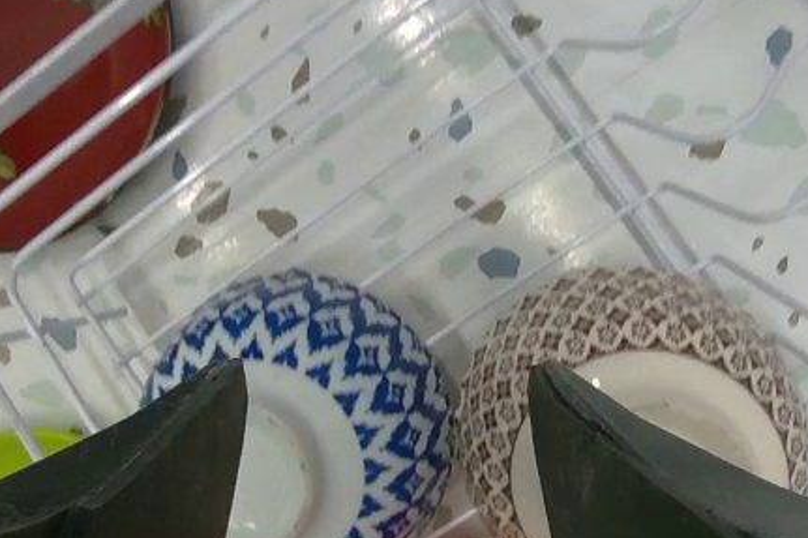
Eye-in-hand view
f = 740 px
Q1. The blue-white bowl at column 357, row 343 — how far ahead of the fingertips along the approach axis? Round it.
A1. Roughly 6 centimeters ahead of the tips.

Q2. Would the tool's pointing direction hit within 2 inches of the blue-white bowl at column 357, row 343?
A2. No.

